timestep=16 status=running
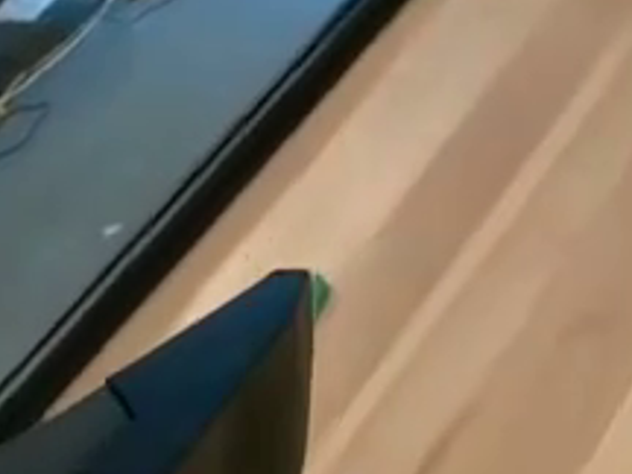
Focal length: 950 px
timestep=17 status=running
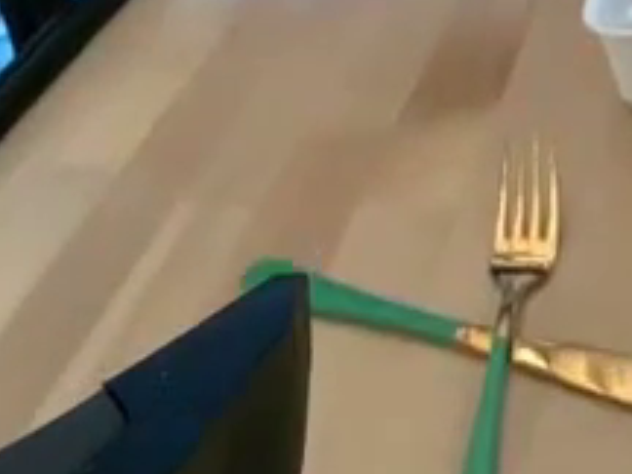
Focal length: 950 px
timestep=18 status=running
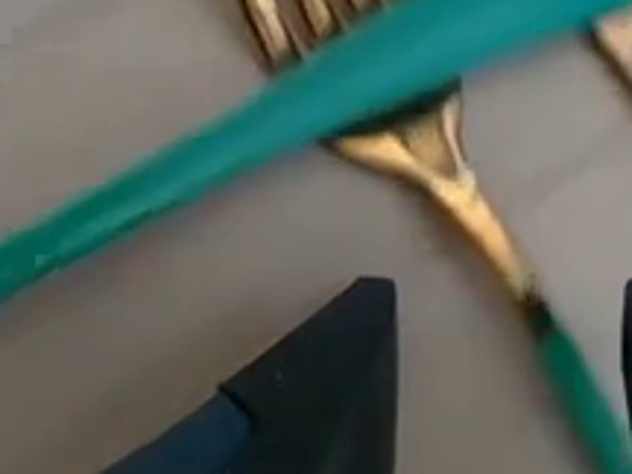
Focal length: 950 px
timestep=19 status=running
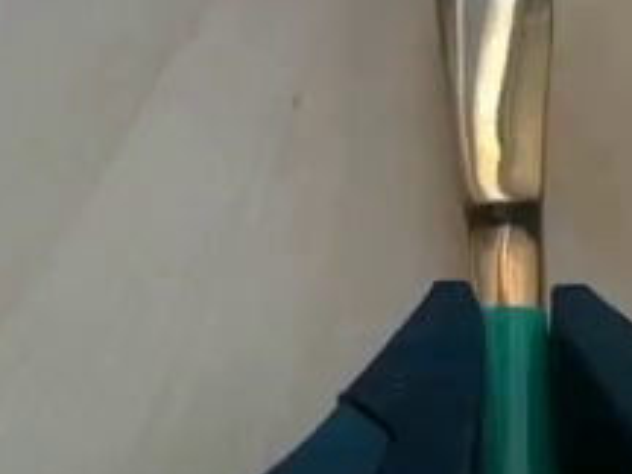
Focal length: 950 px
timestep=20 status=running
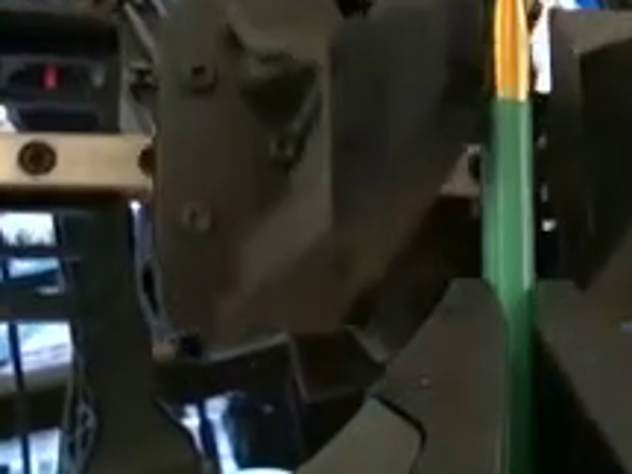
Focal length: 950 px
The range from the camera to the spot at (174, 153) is 156 mm.
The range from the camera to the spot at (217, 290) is 153 mm.
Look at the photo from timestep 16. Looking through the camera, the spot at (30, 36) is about 3448 mm away.
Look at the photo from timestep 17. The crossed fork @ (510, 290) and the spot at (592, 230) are 44 mm apart.
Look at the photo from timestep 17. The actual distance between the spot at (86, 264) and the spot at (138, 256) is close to 27 mm.
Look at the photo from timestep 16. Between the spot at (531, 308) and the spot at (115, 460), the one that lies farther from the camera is the spot at (531, 308).
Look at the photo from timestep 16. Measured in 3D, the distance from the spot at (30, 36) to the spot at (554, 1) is 3238 mm.
